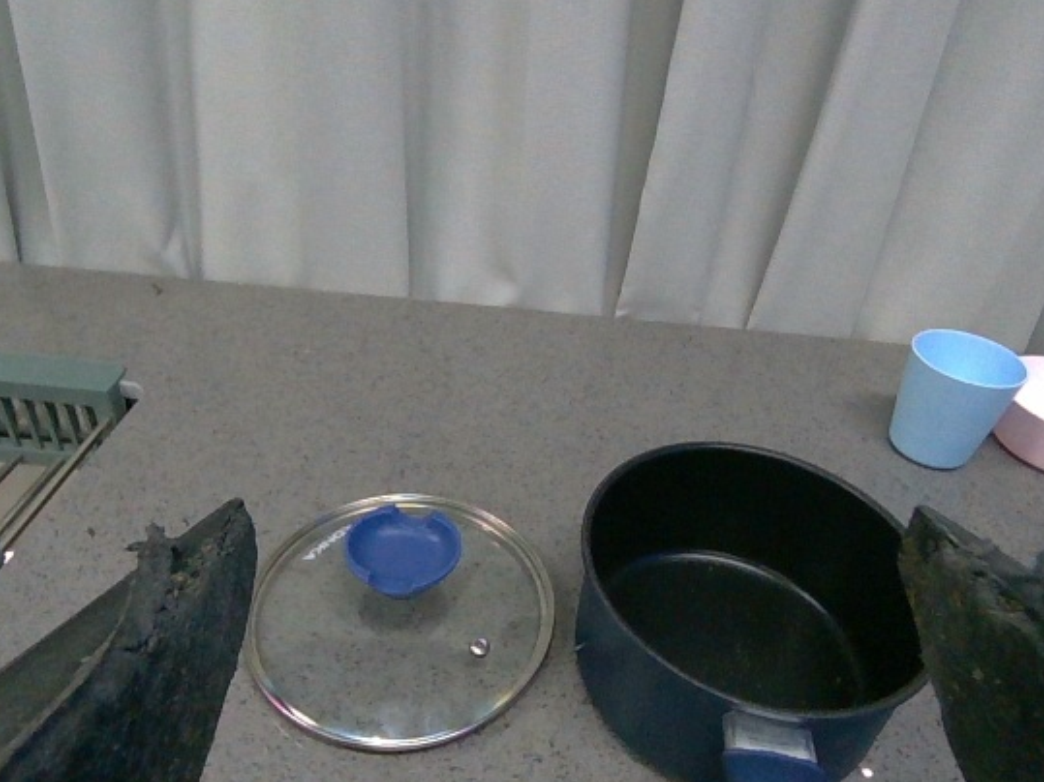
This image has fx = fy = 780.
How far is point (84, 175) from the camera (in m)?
0.70
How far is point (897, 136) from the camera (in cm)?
61.6
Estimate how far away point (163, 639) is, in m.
0.07
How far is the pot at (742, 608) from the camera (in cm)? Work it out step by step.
Actual size ≈ 17.2 cm
Opposite edges: (663, 772), (819, 471)
Size in pixels = √((819 - 663)² + (772 - 471)²) = 339 px
Distance from the camera = focal length × actual size / size in pixels = 780 × 17.2 / 339 = 39.6 cm
